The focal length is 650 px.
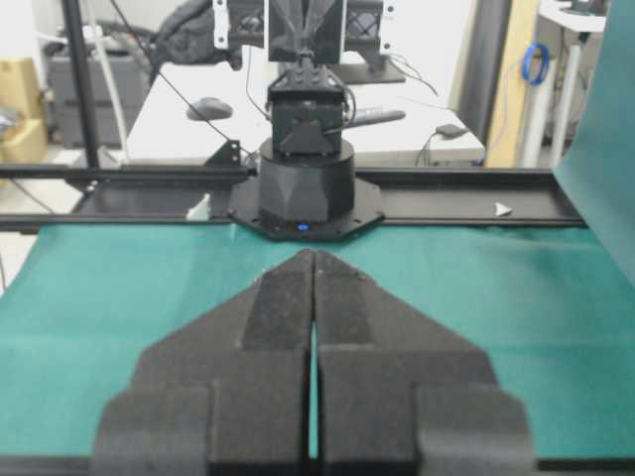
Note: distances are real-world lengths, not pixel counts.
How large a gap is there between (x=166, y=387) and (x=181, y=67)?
155.1 centimetres

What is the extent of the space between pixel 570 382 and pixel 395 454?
21.31 inches

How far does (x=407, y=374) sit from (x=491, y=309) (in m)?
0.60

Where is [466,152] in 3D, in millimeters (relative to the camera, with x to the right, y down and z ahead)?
(273, -170, 1151)

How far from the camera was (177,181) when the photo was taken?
91.8 centimetres

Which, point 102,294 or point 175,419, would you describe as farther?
point 102,294

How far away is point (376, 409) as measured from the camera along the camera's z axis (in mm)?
82

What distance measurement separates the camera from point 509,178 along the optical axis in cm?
93.5

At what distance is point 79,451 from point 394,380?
1.505 feet

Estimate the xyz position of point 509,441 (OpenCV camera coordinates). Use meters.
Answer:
(0.024, 0.024, 0.079)

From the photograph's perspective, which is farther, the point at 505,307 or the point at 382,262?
the point at 382,262

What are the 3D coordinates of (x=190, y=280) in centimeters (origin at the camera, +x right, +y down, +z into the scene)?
(-13.2, 3.5, 69.4)

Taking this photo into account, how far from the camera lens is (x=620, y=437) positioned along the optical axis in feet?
1.67

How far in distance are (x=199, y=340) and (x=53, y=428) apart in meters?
0.47

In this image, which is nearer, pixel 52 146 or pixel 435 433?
pixel 435 433

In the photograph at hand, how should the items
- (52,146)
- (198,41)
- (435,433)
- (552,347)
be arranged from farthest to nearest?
1. (52,146)
2. (198,41)
3. (552,347)
4. (435,433)

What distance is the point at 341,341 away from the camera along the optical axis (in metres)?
0.10

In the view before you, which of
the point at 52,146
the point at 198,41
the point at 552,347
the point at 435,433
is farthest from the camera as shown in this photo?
the point at 52,146

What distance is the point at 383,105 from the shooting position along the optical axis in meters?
1.32

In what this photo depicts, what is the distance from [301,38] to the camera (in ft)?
2.04

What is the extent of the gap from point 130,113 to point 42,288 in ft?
8.81

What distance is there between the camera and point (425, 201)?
87.9cm

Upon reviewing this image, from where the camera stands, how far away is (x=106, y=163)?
988 millimetres
